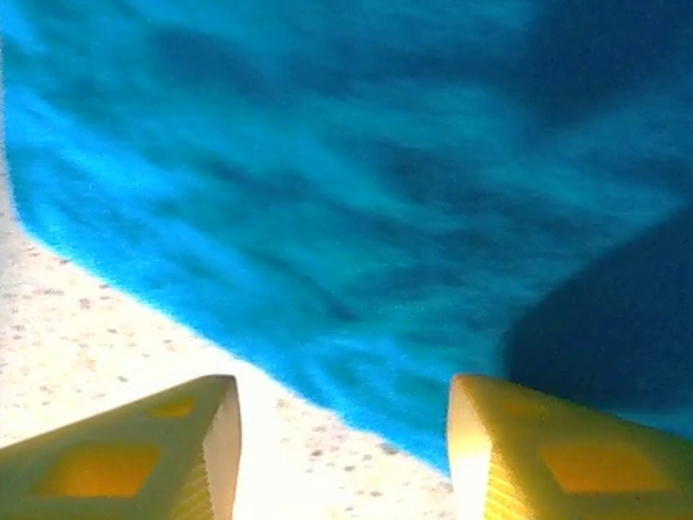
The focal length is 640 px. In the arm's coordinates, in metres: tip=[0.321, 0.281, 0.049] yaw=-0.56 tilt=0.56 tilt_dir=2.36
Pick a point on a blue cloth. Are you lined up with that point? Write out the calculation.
Blue cloth: pixel (417, 77)
Spot straight below the gripper: (436, 302)
Offset right in the image ≈ -0.003 m
Offset up in the image ≈ 0.043 m
Image right, in the arm's axes = (cos(yaw), sin(yaw)) = (cos(-0.56), sin(-0.56)) = (0.847, -0.531)
Image up, in the arm's axes = (-sin(yaw), cos(yaw)) = (0.531, 0.847)
Move = offset right × image right + offset up × image up = -0.003 × (0.847, -0.531) + 0.043 × (0.531, 0.847) = (0.020, 0.038) m
New position = tip + move = (0.321, 0.281) + (0.020, 0.038) = (0.341, 0.319) m
Length of the move = √(0.020² + 0.038²) = 0.043 m
Lined up (within 0.02 m)? 0.043 ≥ 0.02, so no
